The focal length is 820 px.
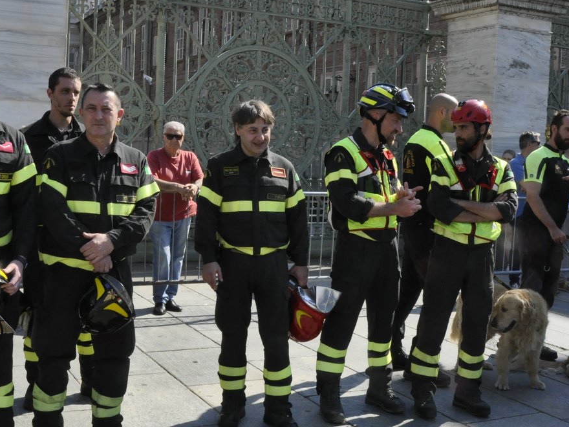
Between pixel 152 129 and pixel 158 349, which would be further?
pixel 152 129

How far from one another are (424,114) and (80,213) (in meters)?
9.06

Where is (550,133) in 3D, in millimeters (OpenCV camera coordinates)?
(2387, -718, 7586)

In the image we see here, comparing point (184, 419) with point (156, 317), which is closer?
point (184, 419)

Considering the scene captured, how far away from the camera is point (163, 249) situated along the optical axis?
8345 millimetres

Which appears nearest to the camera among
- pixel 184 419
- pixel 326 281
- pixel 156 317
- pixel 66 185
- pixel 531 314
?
pixel 66 185

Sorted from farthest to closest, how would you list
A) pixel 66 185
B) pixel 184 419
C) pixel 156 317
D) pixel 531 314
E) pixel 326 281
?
pixel 326 281
pixel 156 317
pixel 531 314
pixel 184 419
pixel 66 185

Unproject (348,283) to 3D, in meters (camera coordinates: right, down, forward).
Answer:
(0.42, 0.46, 5.47)

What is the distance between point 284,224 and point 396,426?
1504mm

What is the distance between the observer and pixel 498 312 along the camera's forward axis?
6232mm

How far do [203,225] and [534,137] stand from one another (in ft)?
21.3

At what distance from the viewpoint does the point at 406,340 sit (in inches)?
299

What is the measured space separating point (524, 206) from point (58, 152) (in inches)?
184

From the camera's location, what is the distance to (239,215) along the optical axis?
16.6 ft

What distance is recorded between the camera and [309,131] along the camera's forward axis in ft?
37.9

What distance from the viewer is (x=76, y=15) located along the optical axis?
9707 mm

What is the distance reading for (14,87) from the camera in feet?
28.7

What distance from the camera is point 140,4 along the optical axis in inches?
408

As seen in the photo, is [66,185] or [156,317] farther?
[156,317]

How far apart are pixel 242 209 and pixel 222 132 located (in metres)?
5.91

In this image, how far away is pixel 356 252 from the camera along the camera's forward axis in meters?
5.48

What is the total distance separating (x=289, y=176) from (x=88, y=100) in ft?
4.67

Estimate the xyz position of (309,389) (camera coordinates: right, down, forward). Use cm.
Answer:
(18, 130, 608)
